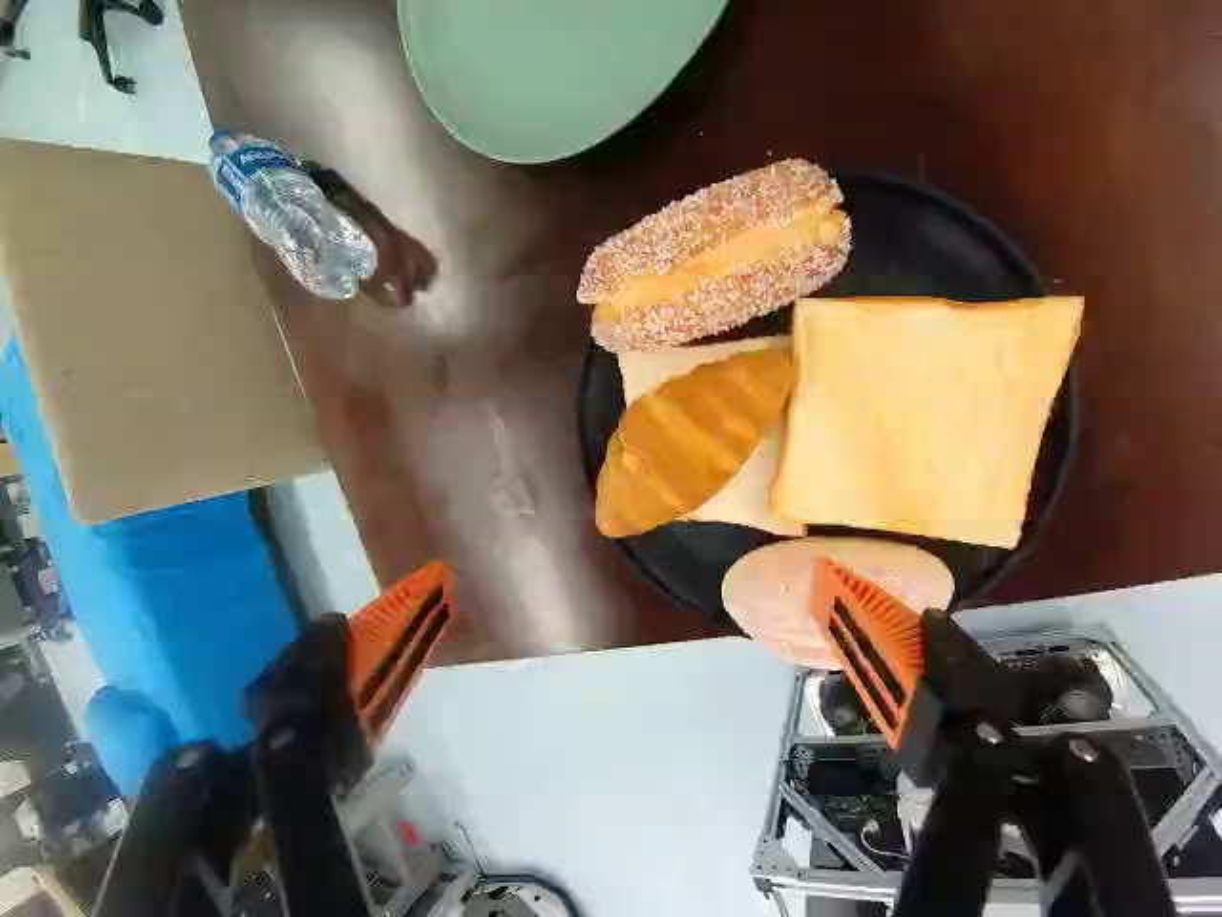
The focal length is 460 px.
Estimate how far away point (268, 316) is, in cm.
61.1
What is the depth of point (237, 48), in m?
0.394
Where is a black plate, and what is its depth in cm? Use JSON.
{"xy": [1054, 449], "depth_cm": 20.0}
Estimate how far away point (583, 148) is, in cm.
26.2
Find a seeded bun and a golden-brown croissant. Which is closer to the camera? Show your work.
Seeded bun: at (718, 258), depth ~ 19.9 cm
Golden-brown croissant: at (699, 438), depth ~ 22.3 cm
Comparison: 19.9 < 22.3
Closer: seeded bun
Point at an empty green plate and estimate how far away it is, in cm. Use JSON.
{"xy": [552, 75], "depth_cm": 27.5}
